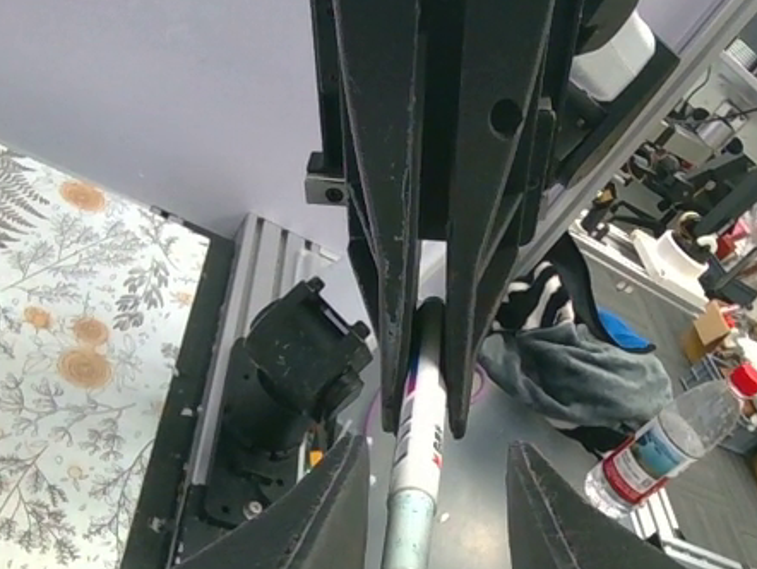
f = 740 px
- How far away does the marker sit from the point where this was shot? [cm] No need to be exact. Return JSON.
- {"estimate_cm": 16}
